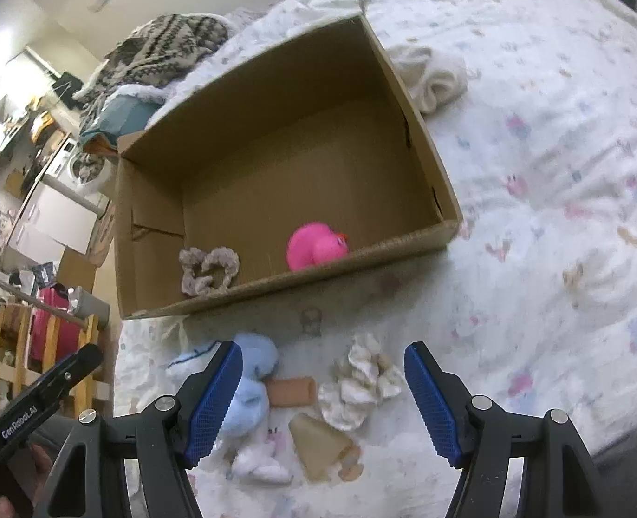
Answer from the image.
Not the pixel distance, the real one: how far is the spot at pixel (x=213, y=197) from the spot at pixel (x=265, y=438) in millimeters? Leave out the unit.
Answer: 262
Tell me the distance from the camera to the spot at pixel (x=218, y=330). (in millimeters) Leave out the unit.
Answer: 264
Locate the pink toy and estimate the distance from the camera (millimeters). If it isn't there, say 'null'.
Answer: (x=316, y=246), 220 millimeters
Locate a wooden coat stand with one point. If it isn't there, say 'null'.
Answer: null
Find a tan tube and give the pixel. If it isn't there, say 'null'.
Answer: (x=291, y=390)
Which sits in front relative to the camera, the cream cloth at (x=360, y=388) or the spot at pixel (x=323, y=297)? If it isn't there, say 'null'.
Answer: cream cloth at (x=360, y=388)
